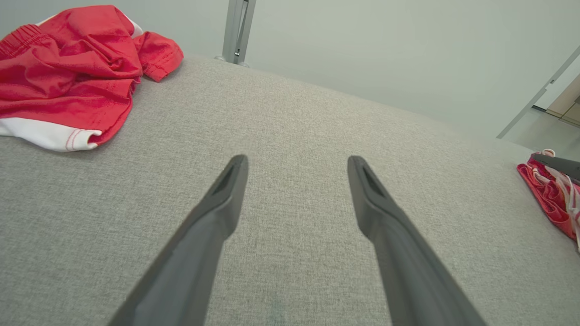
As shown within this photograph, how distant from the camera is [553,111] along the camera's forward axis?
261.5cm

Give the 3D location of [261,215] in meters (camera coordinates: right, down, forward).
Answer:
(-0.021, 0.039, 0.190)

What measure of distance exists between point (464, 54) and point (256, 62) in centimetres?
58.7

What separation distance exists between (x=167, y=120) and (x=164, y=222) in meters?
0.11

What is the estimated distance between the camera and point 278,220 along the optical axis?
19.0cm

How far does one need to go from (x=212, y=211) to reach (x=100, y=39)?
10.77 inches

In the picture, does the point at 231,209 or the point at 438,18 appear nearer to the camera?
the point at 231,209

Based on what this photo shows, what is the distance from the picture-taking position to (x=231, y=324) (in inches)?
5.68

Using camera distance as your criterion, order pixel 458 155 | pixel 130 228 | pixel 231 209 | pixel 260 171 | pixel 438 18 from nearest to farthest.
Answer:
pixel 231 209
pixel 130 228
pixel 260 171
pixel 458 155
pixel 438 18

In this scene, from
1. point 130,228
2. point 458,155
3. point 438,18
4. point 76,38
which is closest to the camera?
point 130,228

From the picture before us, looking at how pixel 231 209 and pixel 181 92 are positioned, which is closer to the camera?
pixel 231 209

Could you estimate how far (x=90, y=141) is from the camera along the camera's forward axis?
0.18 meters

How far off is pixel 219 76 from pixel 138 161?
0.19 meters

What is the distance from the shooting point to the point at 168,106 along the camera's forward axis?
250 mm

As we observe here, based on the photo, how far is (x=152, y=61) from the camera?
27.4cm

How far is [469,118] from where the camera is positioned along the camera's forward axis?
2.622 ft

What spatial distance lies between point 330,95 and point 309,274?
11.66 inches

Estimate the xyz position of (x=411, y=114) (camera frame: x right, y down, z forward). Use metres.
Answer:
(0.225, -0.090, 0.450)

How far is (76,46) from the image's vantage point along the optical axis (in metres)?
0.23

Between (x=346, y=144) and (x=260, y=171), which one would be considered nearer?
(x=260, y=171)

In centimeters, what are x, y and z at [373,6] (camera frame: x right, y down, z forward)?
(21.2, -39.6, 59.9)

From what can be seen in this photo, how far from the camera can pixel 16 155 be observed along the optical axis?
17.1 cm

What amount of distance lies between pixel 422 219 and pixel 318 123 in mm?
152
